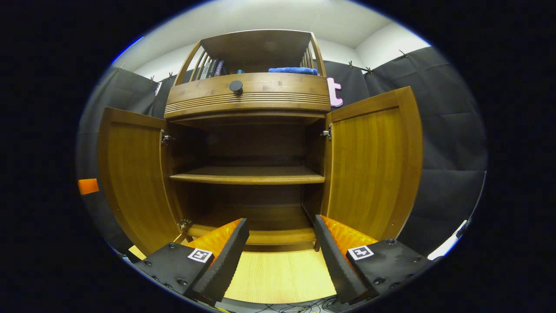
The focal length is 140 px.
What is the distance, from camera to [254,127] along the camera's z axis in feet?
2.37

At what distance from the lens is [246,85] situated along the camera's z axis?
1.176 feet

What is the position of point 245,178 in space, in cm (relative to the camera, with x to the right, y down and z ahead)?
(-10.6, 6.8, 42.8)

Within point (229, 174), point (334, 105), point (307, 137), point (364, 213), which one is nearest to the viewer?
point (364, 213)

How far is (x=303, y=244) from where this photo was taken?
21.38 inches

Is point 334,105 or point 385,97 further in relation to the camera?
point 334,105

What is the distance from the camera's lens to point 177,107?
1.102ft

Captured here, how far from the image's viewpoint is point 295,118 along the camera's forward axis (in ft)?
1.55

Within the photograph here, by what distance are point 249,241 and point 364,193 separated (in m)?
0.46

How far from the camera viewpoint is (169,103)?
0.33 m

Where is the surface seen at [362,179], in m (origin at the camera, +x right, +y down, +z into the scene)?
(0.183, 0.050, 0.260)

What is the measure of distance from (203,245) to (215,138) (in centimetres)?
72.4

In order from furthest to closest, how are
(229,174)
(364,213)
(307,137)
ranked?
1. (307,137)
2. (229,174)
3. (364,213)

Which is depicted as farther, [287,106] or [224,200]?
[224,200]

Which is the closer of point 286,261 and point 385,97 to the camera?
point 385,97

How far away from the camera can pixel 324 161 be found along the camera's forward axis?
0.45 meters

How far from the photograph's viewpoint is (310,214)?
60.2 centimetres

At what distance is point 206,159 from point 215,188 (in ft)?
0.69

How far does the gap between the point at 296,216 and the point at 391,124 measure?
25.90 inches

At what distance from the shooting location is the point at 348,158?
0.31 metres

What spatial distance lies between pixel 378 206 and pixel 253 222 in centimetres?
55.9

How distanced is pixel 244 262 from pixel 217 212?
349mm

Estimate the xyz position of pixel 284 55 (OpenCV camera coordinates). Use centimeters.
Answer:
(3.2, -65.5, 56.5)
